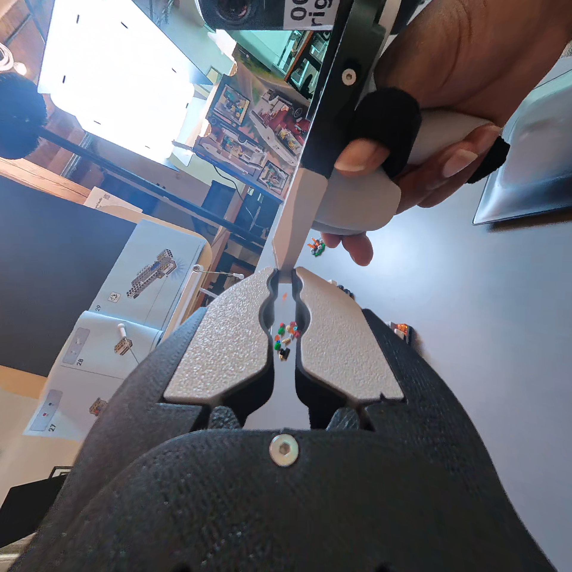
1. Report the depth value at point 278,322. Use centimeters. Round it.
42cm
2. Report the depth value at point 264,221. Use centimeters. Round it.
242cm
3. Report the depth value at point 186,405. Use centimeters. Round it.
6cm
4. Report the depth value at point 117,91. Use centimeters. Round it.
53cm
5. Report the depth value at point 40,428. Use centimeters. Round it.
34cm
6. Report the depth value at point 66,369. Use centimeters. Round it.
36cm
